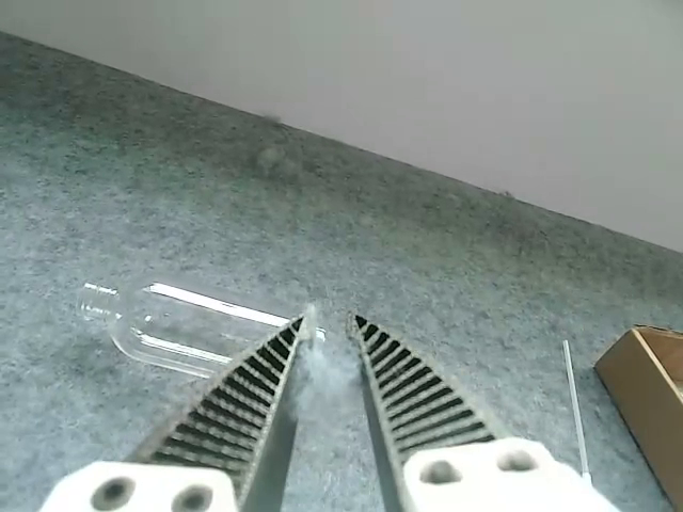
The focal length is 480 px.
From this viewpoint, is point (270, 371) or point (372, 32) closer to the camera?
point (270, 371)

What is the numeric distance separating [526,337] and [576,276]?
119 millimetres

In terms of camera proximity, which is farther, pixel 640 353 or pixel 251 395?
pixel 640 353

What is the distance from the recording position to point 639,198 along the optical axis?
489 mm

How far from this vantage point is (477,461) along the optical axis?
7.7 centimetres

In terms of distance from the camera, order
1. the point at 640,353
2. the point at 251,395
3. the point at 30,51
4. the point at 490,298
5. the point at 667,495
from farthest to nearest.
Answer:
the point at 30,51, the point at 490,298, the point at 640,353, the point at 667,495, the point at 251,395

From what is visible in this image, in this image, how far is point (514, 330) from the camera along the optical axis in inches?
13.27

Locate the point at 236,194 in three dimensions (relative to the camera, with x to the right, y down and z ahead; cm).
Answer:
(-7.5, -4.4, 34.6)

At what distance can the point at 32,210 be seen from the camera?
0.898 feet

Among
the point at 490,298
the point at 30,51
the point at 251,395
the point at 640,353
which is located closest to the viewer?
the point at 251,395

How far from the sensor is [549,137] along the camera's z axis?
45.1cm

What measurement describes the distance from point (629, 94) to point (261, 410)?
455mm

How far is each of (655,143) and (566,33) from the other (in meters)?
0.145

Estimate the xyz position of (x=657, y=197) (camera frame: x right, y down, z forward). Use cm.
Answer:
(31.9, -5.9, 48.7)

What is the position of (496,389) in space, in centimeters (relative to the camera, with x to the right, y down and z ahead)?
(9.3, 8.0, 28.9)

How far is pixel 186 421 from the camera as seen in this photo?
0.091m

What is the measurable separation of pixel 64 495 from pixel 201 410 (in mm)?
28

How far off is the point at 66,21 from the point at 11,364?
0.323 meters

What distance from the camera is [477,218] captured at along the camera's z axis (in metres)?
0.437

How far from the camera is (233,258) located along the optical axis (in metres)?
0.297

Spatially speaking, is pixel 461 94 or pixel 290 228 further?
pixel 461 94

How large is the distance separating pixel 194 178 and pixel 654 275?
0.431m

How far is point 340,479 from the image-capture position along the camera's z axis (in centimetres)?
21.7
